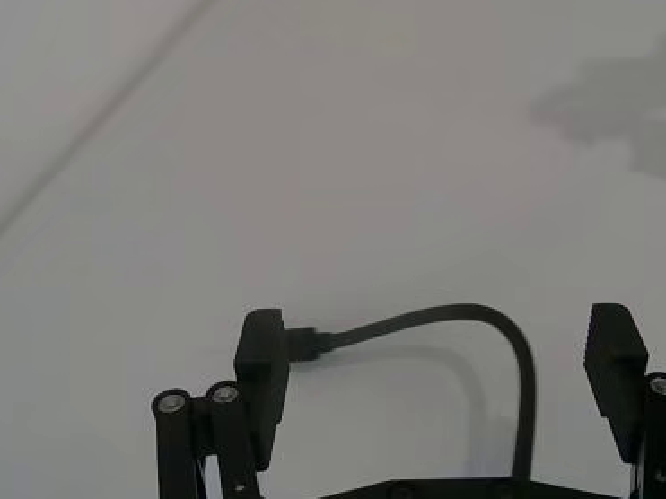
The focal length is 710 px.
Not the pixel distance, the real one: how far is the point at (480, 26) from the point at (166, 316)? 23.7 cm
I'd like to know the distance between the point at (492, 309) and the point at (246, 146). 18.1 cm
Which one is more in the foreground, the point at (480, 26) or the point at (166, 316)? The point at (166, 316)
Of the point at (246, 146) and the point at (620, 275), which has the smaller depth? The point at (620, 275)
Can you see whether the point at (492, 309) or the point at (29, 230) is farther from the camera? The point at (29, 230)
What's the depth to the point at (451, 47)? 40.0 cm
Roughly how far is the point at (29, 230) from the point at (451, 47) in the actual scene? 26.2 cm
